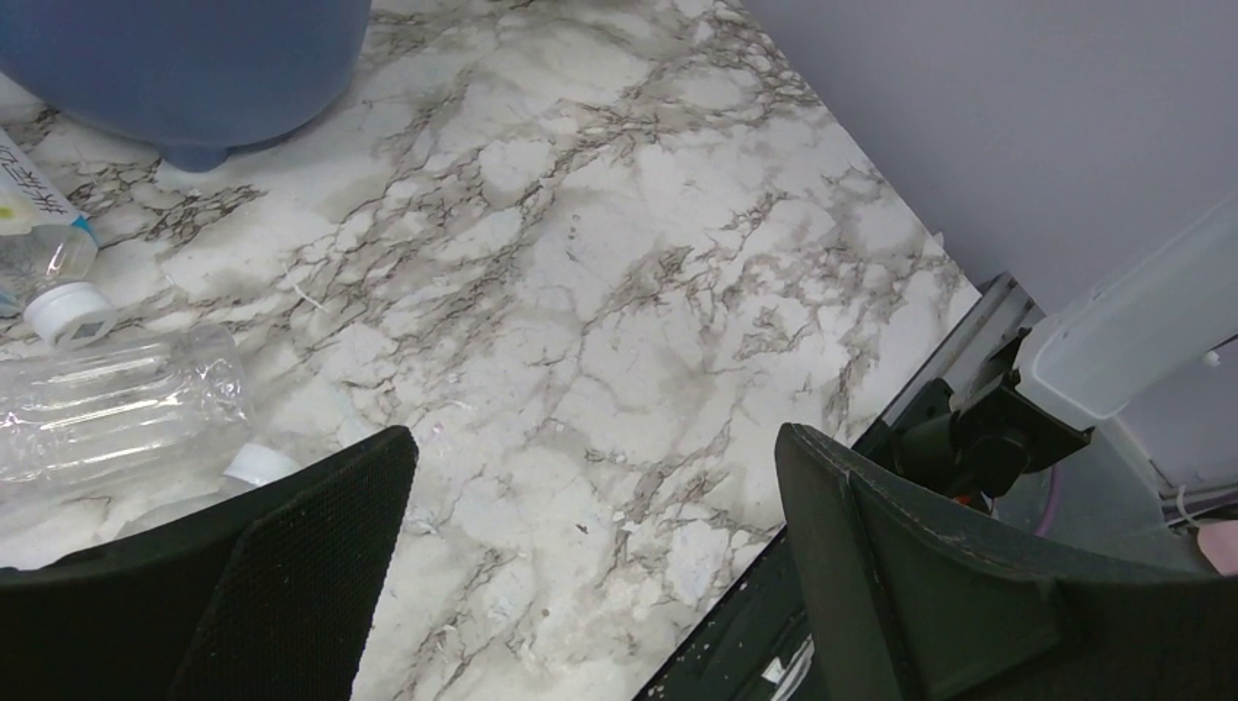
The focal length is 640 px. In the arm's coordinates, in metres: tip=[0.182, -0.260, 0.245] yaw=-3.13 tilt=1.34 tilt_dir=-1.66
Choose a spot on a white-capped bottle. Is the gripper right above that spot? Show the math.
White-capped bottle: at (32, 219)
Where the gripper would land: (435, 565)
Gap right in the picture ~ -0.199 m
Gap up in the picture ~ 0.131 m
Picture right, in the arm's axes = (cos(yaw), sin(yaw)) = (cos(-3.13), sin(-3.13)) = (-1.000, -0.012)
Picture up, in the arm's axes = (-sin(yaw), cos(yaw)) = (0.012, -1.000)
Move = gap right * picture right + gap up * picture up = -0.199 * (-1.000, -0.012) + 0.131 * (0.012, -1.000) = (0.201, -0.129) m
New position = tip + move = (0.182, -0.260) + (0.201, -0.129) = (0.383, -0.389) m
Length of the move = sqrt(0.201**2 + (-0.129)**2) = 0.239 m
Lined up (within 0.02 m)? 0.239 >= 0.02, so no
